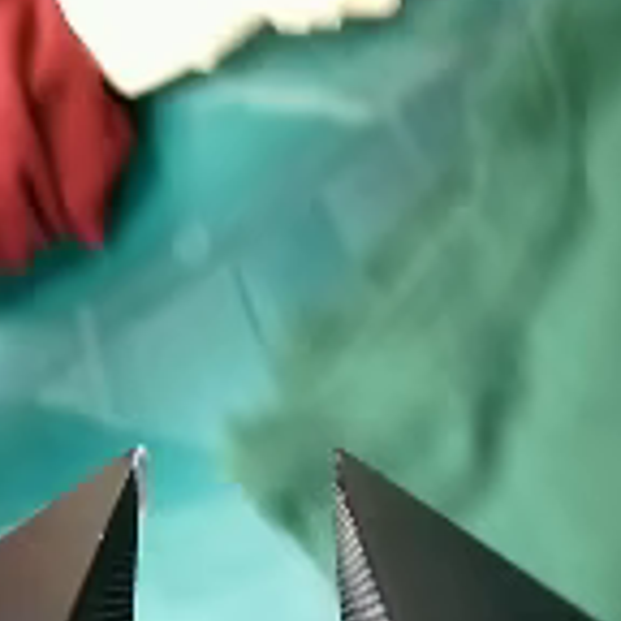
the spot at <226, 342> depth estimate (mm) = 374
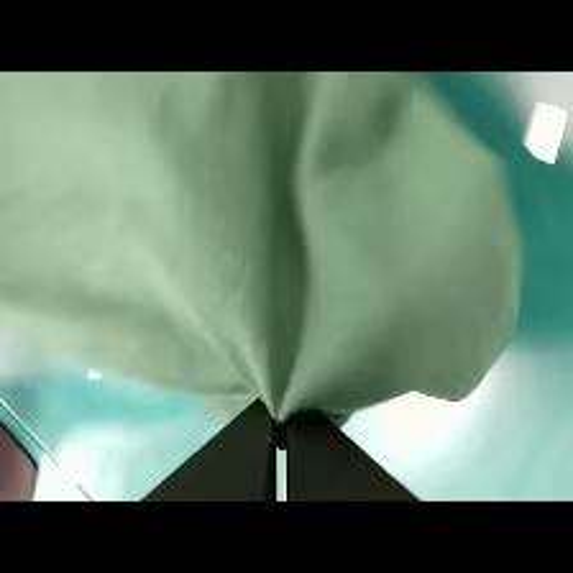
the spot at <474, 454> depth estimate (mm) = 253
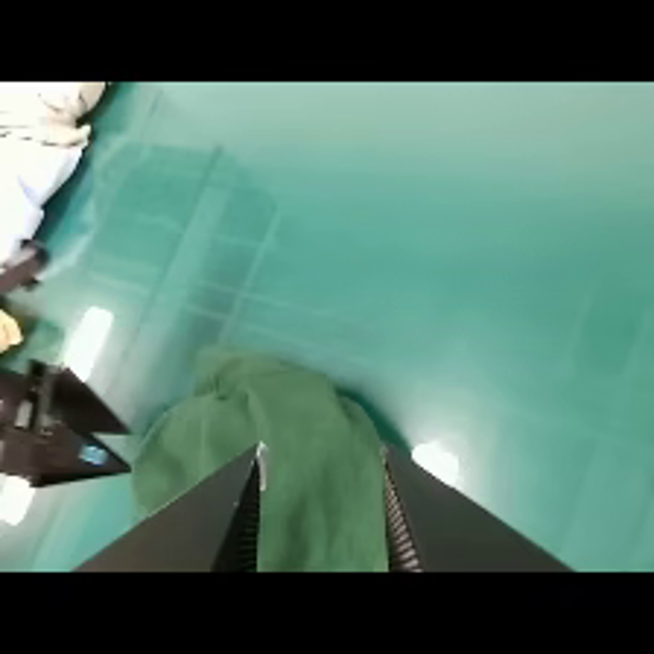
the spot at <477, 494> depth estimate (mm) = 425
